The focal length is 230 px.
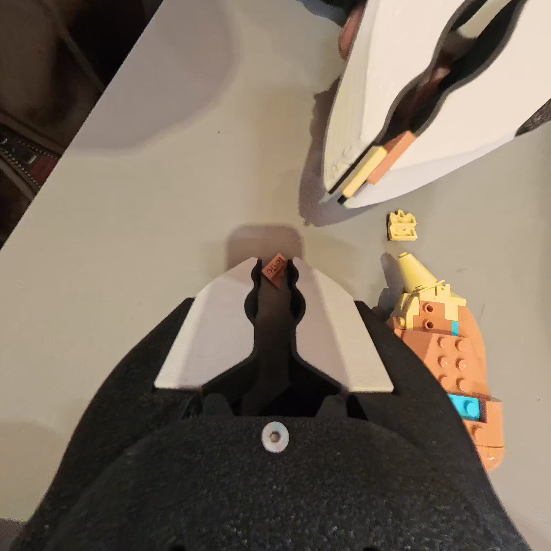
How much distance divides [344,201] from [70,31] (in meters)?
0.207

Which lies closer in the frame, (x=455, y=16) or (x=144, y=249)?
(x=455, y=16)

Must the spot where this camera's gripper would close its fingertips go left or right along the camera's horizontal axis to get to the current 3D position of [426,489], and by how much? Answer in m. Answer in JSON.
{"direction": "right", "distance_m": 0.029}

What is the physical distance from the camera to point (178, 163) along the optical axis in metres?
0.157

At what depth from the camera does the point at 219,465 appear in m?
0.046

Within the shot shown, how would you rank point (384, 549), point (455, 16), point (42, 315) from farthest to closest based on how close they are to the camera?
point (42, 315), point (455, 16), point (384, 549)

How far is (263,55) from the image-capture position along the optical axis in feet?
0.561

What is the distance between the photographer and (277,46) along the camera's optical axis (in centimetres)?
17.2

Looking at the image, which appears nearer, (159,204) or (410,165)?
(410,165)

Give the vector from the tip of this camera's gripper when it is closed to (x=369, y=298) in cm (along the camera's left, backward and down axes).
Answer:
(-6.0, -0.3, 2.3)

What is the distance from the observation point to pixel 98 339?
140 mm

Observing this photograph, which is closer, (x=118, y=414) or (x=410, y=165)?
(x=118, y=414)

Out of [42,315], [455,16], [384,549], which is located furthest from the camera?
[42,315]

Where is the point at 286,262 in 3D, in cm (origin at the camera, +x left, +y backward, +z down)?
(-0.7, -14.8, -0.8)

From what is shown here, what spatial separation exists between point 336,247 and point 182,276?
0.101 m

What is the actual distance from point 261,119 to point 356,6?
0.085 meters

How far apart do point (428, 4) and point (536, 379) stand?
0.197 metres

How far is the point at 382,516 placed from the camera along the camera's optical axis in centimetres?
4.0

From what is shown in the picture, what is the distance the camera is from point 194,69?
16.8cm

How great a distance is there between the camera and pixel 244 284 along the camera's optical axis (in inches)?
4.07

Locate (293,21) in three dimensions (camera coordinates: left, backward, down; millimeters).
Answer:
(-13, -176, -193)

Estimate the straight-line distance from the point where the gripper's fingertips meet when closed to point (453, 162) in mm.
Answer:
95

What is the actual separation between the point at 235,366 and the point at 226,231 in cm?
10.2

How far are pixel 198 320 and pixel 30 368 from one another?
0.435 feet

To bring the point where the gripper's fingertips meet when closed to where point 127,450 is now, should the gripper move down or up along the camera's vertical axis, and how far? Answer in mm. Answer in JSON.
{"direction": "down", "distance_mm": 47}

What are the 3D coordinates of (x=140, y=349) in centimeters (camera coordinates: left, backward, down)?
(4.2, -7.3, 2.3)

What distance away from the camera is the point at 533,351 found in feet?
0.472
